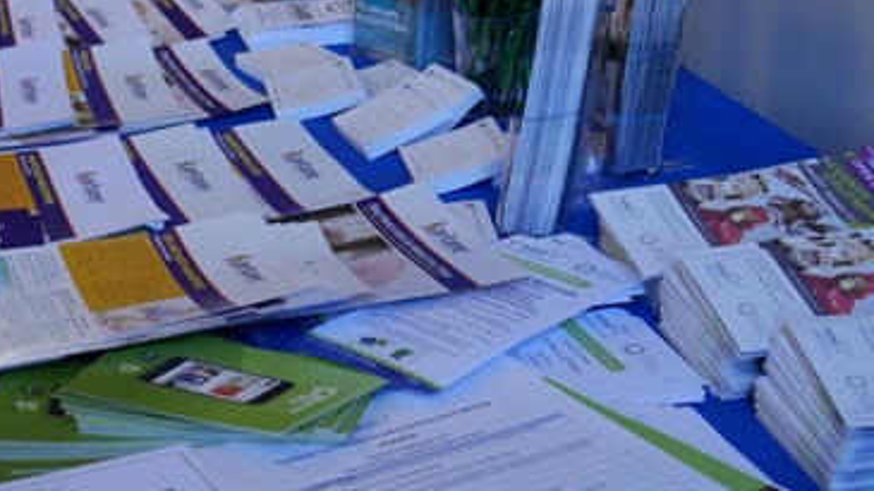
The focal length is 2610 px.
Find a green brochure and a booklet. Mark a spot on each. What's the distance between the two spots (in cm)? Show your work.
Green brochure: at (219, 386), depth ≈ 145.5 cm
Booklet: at (56, 298), depth ≈ 155.3 cm
Offset across the image ≈ 10.8 cm
Depth offset = 155.3 - 145.5 = 9.8 cm
Straight-line distance = √(offset across the image² + depth offset²) = √(10.8² + 9.8²) = 14.6 cm
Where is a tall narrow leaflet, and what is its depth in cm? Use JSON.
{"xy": [559, 68], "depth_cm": 161.7}
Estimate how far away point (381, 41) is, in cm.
201.4
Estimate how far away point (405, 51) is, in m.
1.985
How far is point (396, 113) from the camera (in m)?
1.853
